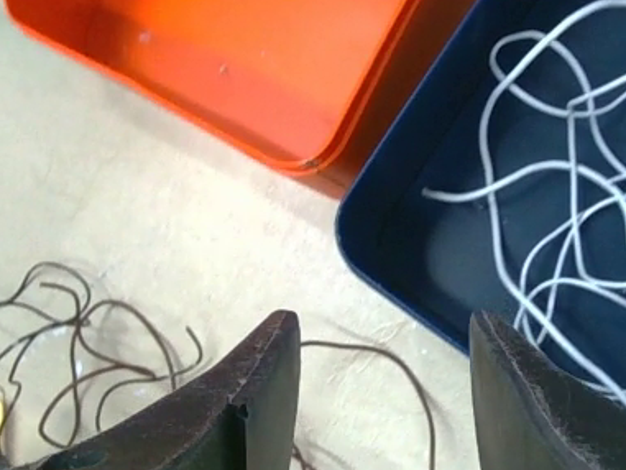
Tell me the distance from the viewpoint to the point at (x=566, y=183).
Roughly 27.8 cm from the viewpoint.
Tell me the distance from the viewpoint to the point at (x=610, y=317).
Roughly 26.5 cm from the viewpoint.
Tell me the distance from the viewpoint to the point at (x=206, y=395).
Roughly 9.9 cm from the viewpoint.
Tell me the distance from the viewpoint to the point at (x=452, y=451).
Roughly 28.4 cm from the viewpoint.
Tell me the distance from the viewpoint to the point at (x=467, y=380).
Roughly 28.6 cm from the viewpoint.
